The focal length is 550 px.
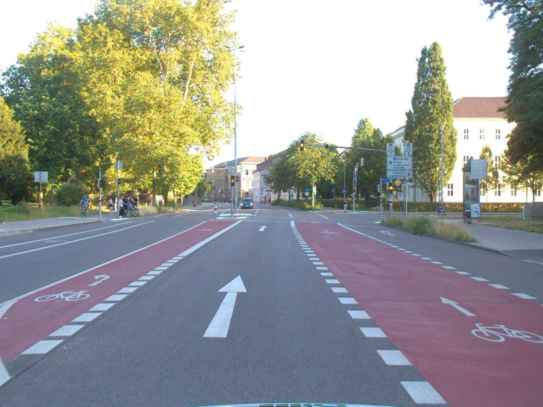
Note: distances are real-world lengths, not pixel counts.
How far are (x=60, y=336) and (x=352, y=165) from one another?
75126 mm

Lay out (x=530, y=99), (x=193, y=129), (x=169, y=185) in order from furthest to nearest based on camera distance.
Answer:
(x=193, y=129) → (x=169, y=185) → (x=530, y=99)

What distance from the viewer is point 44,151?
73401mm

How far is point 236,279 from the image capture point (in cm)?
1013

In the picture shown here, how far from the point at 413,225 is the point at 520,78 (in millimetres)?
12943

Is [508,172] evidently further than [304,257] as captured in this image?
Yes

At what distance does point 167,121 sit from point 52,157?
55.5ft

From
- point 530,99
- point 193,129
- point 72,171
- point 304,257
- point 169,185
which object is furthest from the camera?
point 72,171

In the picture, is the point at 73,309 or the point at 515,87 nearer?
the point at 73,309

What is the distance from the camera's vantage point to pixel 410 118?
7426 centimetres

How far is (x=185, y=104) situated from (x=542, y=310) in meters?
65.8

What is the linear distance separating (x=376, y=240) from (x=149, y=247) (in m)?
8.84

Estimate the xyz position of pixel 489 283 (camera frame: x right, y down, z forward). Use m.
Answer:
(4.03, 1.42, 10.12)

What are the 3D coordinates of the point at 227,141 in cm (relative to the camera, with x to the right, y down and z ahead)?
(-610, -807, 7548)

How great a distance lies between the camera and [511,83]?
1332 inches

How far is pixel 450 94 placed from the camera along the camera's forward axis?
7305 centimetres

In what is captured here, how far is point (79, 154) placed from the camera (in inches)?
3022

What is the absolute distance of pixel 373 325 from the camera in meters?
6.61

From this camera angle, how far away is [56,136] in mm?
74668

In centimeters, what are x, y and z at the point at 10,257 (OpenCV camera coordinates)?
(-675, 133, 1420)

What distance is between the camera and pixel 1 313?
7.26 m

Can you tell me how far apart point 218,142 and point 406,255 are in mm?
58806

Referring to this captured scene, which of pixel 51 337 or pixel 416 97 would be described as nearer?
pixel 51 337
